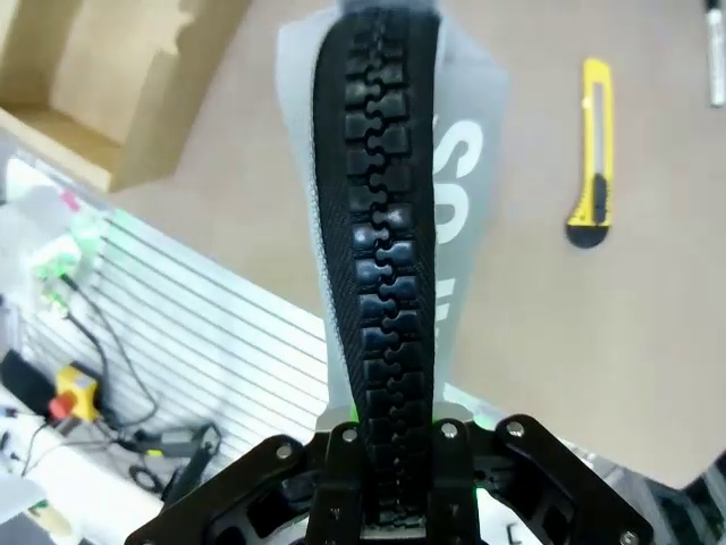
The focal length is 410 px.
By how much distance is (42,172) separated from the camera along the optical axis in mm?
479

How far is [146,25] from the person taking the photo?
27.6cm

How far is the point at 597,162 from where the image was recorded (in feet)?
0.91

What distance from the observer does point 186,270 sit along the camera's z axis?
51.9 centimetres

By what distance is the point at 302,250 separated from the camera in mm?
338

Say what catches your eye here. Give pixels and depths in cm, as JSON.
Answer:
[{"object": "yellow-black utility knife", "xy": [591, 170], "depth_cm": 28.1}]

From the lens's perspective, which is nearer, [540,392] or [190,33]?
[190,33]

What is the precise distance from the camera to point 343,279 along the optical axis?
0.294 feet

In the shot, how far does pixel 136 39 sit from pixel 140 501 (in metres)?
0.72

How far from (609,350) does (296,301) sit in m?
0.29

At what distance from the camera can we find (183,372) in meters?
0.58

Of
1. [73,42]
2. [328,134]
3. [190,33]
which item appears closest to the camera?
[328,134]

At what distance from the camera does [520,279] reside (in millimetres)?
323

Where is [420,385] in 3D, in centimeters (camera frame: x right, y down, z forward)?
(1.3, 2.5, 9.5)

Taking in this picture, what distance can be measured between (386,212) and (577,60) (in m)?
0.28

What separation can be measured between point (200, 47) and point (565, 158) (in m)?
0.28

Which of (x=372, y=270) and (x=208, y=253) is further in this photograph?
(x=208, y=253)

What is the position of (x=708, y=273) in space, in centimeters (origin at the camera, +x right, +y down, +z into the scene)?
(32.7, -0.8, 29.3)
